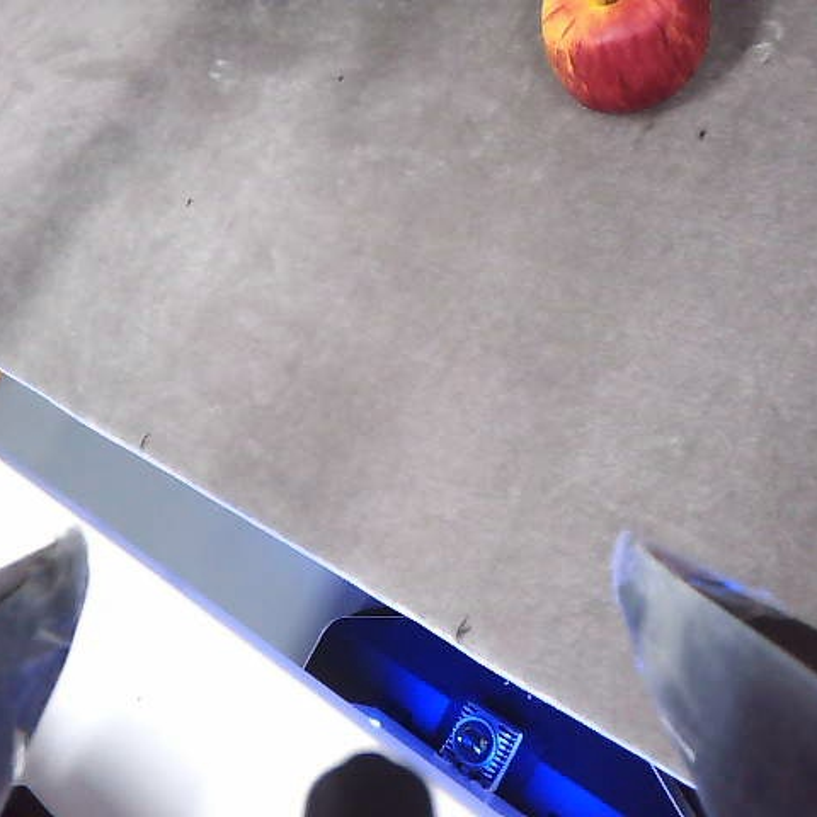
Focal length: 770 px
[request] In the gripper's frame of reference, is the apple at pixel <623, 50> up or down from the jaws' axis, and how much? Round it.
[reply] 4 in up.
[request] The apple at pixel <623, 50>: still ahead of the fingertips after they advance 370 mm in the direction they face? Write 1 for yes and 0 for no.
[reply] 0
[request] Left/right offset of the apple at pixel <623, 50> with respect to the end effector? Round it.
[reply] 4 in right.
